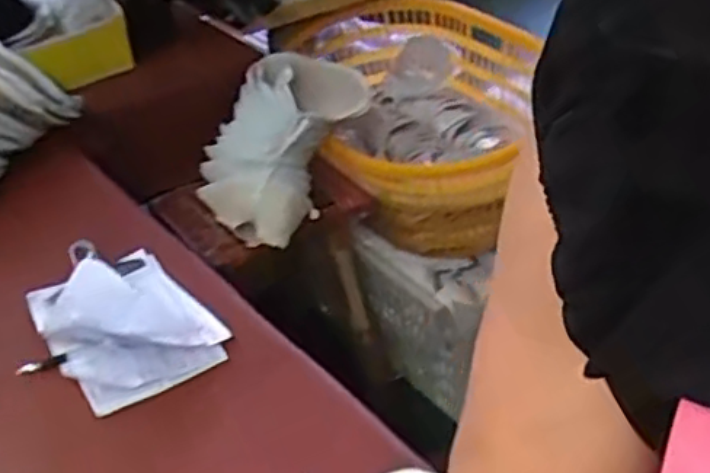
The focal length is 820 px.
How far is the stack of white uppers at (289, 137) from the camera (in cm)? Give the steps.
Edge pixels: (339, 63), (243, 242)
Real size ≈ 34.9 cm
Apparent size = √((339 − 243)² + (242 − 63)²) = 203 px
Distance = focal length × real size / apparent size = 820 × 34.9 / 203 = 141.0 cm
